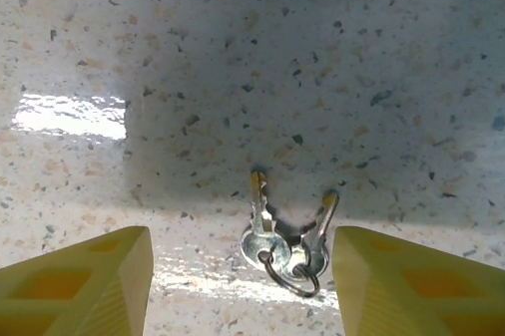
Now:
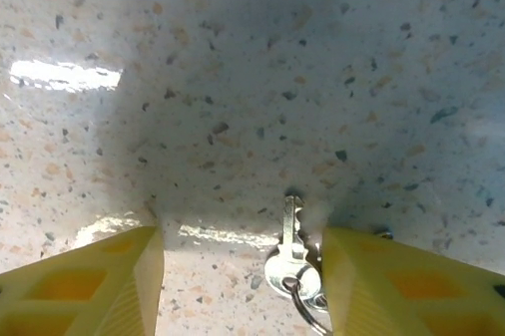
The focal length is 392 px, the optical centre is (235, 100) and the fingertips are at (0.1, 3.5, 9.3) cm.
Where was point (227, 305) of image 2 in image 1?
[211, 287]
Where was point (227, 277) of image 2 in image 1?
[209, 261]
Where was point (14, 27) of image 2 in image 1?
[16, 41]
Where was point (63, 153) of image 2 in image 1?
[59, 149]
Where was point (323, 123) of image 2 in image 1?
[279, 110]
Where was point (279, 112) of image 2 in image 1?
[241, 103]
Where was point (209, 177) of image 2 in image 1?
[185, 165]
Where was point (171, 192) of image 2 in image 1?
[154, 181]
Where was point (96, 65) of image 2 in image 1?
[85, 70]
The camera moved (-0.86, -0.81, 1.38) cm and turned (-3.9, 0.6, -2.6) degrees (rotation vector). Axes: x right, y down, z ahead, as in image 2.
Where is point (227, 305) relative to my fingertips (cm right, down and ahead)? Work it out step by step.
Match in image 1: (211, 287)
Lens distortion: small
With the camera's turn undone = (211, 287) rotated by (3.9, -0.6, 2.6) degrees = (200, 254)
Shift in y = 254 − 305 = -51 px
Pixels from centre = 254 − 100 = 154 px
Depth = (focal length × move down − pixels from centre × move ahead) ÷ shift = (392 × (-0.81) − 154 × 1.38) ÷ (-51) = (-317.52 − 212.52) ÷ (-51) = -530.04 ÷ (-51) = 10.4 cm
Right of the camera = (x − centre x) × depth ÷ focal length = (227 − 235) × 10.4 ÷ 392 = -0.2 cm
Down from the camera = (y − centre y) × depth ÷ focal length = (305 − 100) × 10.4 ÷ 392 = 5.4 cm
From the fingertips = (right, down, depth) − fingertips = (-0.2, 5.4, 10.4) − (0.1, 3.5, 9.3) = (-0.3, 1.9, 1.1) cm
Between the fingers? no
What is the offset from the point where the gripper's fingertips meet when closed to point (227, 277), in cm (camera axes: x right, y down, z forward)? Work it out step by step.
Match in image 1: (209, 261)
Lens distortion: small
With the camera's turn undone = (209, 261) rotated by (3.9, -0.6, 2.6) degrees = (199, 229)
Shift in y = 229 − 277 = -48 px
Pixels from centre = 229 − 100 = 129 px
Depth = (focal length × move down − pixels from centre × move ahead) ÷ shift = (392 × (-0.81) − 129 × 1.38) ÷ (-48) = (-317.52 − 178.02) ÷ (-48) = -495.54 ÷ (-48) = 10.3 cm
Right of the camera = (x − centre x) × depth ÷ focal length = (227 − 235) × 10.3 ÷ 392 = -0.2 cm
Down from the camera = (y − centre y) × depth ÷ focal length = (277 − 100) × 10.3 ÷ 392 = 4.7 cm
From the fingertips = (right, down, depth) − fingertips = (-0.2, 4.7, 10.3) − (0.1, 3.5, 9.3) = (-0.3, 1.2, 1.0) cm
Between the fingers? maybe
